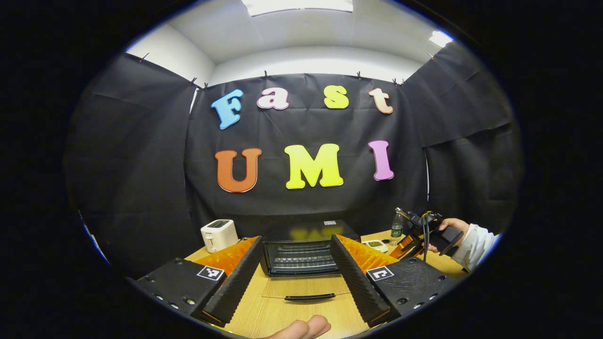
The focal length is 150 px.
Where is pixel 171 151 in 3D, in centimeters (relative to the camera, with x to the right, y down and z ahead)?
(-79.2, -15.4, 67.1)

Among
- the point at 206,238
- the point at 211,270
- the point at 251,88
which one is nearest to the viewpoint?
the point at 211,270

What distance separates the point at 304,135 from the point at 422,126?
89.6 centimetres

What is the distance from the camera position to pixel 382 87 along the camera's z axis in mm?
913

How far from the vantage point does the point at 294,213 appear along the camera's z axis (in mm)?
797

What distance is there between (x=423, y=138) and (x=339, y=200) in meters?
0.806

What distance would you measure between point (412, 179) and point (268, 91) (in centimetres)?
121.1

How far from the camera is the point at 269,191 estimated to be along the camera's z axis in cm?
82.2

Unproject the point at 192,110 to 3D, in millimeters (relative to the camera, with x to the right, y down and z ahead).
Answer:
(-815, -546, 838)

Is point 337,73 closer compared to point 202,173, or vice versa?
point 202,173

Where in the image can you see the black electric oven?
(301, 252)

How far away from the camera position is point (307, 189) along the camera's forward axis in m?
0.826

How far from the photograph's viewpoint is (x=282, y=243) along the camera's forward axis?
0.405m

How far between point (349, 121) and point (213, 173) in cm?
96.8

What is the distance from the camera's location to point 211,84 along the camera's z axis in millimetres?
999

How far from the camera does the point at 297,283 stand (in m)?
0.377

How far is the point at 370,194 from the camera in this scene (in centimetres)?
80.9

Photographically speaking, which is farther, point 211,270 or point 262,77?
point 262,77
